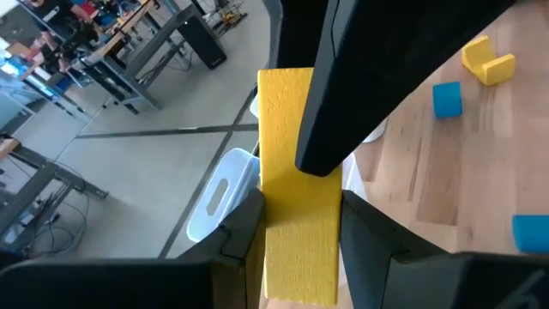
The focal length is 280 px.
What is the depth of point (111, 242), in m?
2.211
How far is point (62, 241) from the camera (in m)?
2.640
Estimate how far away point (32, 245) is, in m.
2.666
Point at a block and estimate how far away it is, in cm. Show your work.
Position in the image: (298, 224)
Edge pixels: (261, 188), (341, 186)
Size in the image = sqrt((341 - 261)**2 + (188 - 186)**2) = 80 px
Real size ~ 2.9 cm
Distance from the camera = focal length * real size / size in the image = 280 * 2.9 / 80 = 10.2 cm
